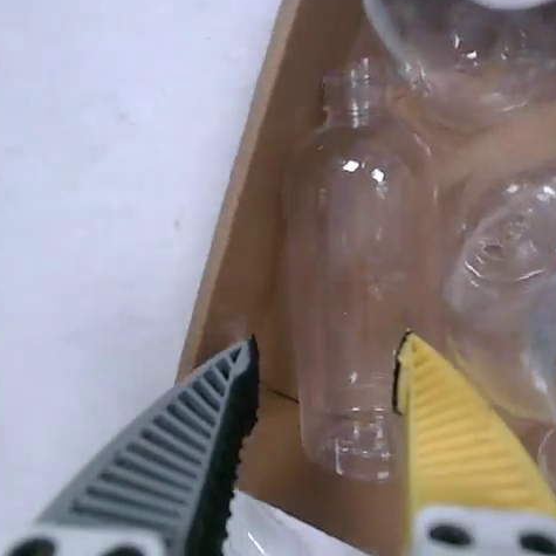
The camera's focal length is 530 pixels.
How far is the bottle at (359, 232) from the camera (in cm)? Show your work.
Physical size ≈ 14.0 cm
Opposite edges: (359, 61), (359, 478)
Apparent size = 478 - 61 = 417 px
Depth = focal length · physical size / apparent size = 530 · 14.0 / 417 = 17.8 cm
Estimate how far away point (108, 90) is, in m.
0.204
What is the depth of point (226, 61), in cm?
18.8
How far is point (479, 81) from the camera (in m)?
0.169
